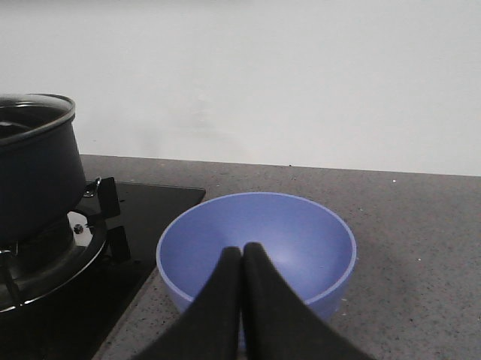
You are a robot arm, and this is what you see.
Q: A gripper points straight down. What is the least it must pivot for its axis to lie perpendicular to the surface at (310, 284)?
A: Roughly 40°.
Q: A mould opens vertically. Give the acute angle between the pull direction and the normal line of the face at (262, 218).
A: Roughly 71°.
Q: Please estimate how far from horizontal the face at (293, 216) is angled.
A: Roughly 71°.
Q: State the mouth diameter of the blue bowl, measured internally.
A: Roughly 14 cm.
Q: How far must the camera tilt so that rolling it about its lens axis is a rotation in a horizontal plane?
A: Roughly 63°.
